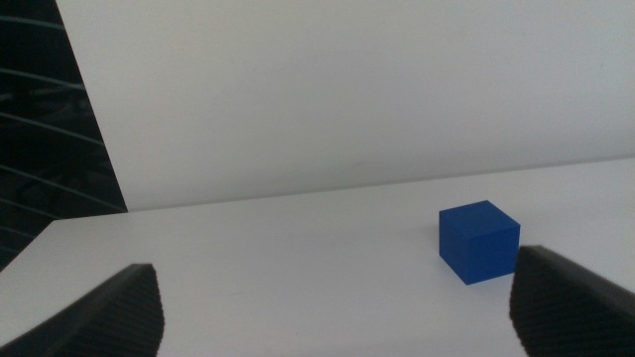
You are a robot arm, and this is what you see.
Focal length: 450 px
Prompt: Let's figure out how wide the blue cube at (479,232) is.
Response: 7.5 centimetres

